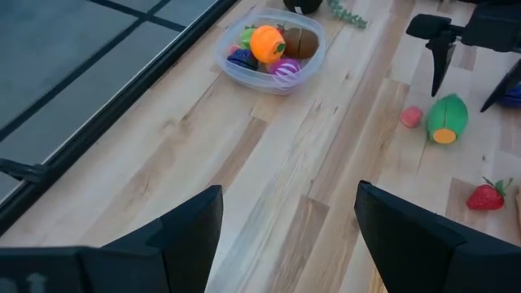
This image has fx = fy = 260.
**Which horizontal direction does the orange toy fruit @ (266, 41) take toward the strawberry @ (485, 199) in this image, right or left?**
Right

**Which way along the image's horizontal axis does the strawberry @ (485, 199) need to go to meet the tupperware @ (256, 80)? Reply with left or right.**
Left

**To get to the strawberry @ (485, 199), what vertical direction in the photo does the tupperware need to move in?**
Down

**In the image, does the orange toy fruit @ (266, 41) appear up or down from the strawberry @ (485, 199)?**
Up

